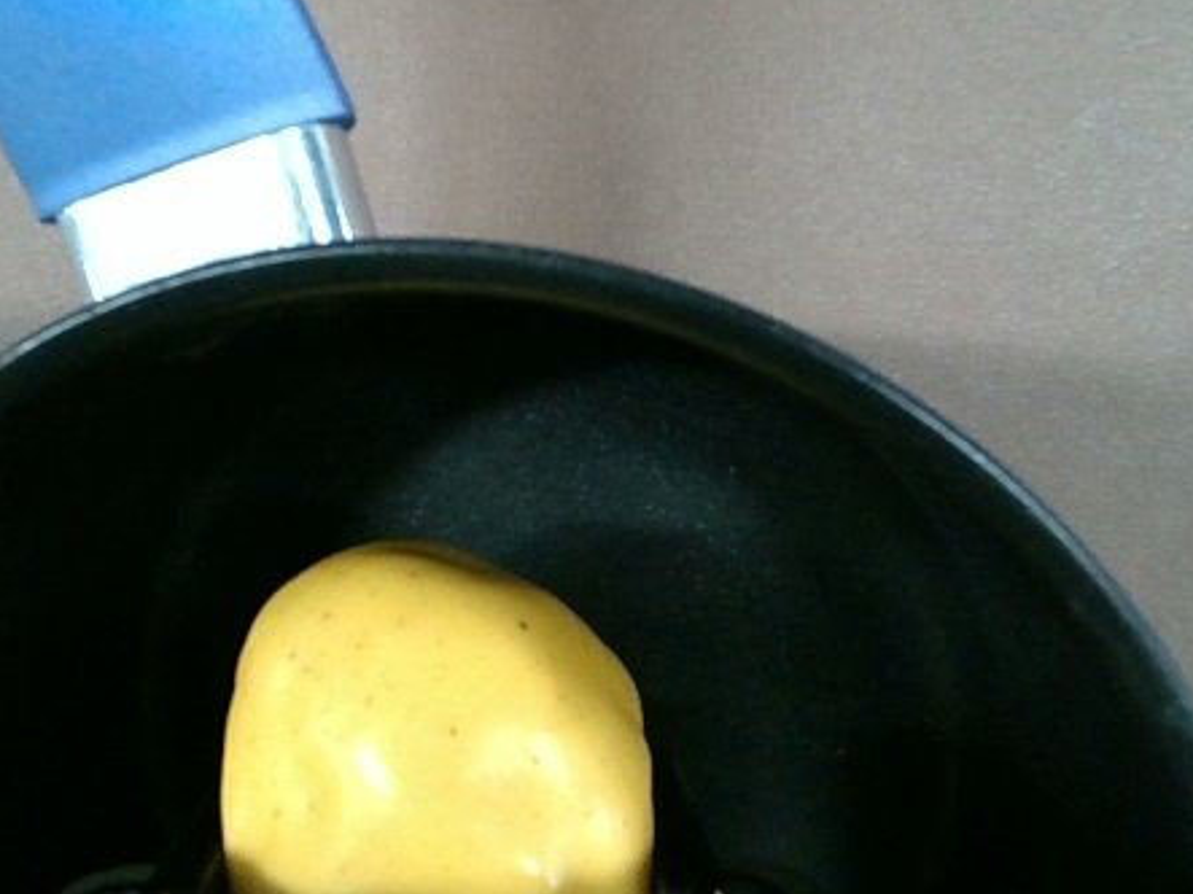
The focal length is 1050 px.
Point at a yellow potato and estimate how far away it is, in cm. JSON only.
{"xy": [440, 768], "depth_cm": 12.0}
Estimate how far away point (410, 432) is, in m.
0.179
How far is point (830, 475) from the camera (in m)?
0.165
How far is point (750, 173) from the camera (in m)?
0.174
